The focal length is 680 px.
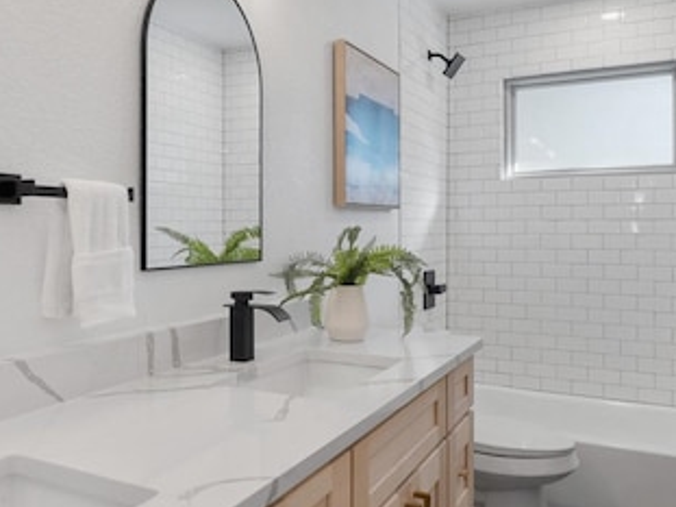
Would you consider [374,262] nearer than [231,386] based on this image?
No

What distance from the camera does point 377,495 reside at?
1.31 metres

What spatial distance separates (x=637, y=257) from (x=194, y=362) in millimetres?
2610

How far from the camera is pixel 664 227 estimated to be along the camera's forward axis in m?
3.43

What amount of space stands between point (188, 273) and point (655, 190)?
8.65 ft

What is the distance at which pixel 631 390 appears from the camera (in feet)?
11.4

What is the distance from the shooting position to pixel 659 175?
343cm

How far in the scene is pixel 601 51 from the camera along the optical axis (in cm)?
351

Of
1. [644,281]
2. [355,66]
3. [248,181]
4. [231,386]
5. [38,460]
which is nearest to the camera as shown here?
[38,460]

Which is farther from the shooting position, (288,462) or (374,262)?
(374,262)

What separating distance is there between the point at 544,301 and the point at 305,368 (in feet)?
7.04

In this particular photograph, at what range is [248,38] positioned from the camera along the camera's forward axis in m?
1.92

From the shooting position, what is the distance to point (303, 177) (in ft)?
7.38

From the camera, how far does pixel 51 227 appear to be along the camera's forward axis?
1.30 m

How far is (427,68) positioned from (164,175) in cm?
220

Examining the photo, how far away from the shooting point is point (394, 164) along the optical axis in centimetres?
292

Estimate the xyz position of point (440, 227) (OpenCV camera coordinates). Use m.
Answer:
(0.55, -0.14, 3.72)

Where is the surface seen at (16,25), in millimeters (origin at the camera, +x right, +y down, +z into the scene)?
(-598, -424, 1228)

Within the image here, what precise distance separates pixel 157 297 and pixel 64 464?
2.27ft

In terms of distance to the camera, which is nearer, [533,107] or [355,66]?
[355,66]

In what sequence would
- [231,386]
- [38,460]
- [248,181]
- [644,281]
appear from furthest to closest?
[644,281], [248,181], [231,386], [38,460]

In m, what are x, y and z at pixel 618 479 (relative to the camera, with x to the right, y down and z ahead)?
(1.14, 0.92, 2.85)

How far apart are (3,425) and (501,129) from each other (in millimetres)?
3106
